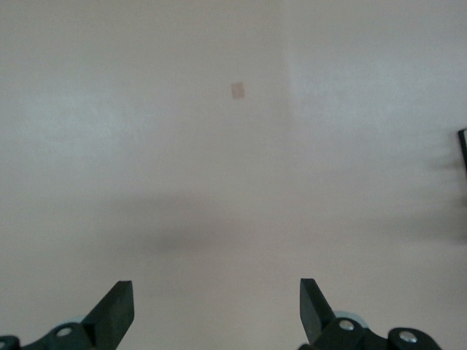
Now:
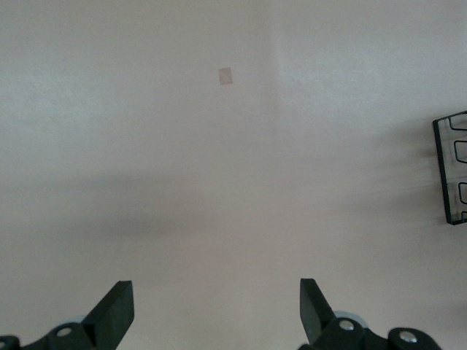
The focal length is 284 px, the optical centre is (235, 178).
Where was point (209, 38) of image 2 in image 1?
[222, 55]
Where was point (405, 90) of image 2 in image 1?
[424, 99]
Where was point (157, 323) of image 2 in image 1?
[172, 334]
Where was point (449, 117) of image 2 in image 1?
out of view
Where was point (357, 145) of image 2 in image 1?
[374, 156]
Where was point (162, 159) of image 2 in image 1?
[177, 171]
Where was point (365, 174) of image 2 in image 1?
[384, 187]
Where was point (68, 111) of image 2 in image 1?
[93, 127]
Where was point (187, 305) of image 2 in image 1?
[200, 317]
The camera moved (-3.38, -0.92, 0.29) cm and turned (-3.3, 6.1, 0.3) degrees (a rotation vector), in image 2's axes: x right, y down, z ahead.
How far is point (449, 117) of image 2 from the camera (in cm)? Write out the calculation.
In image 1: out of view, so can't triangulate
Estimated depth ~ 55.2 cm
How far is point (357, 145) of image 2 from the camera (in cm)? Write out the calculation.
In image 1: (374, 156)
Lens distortion: small
Corrected for the turn = (374, 156) rotated by (3.3, -6.1, -0.3) degrees = (339, 140)
Parallax in x = 339 - 357 = -18 px
Pixels from centre = 339 - 235 = 104 px
Depth = (focal length * move right - pixels from centre * move ahead) / parallax = (284 * (-3.38) - 104 * 0.29) / (-18) = (-959.92 - 30.16) / (-18) = -990.08 / (-18) = 55.0 cm
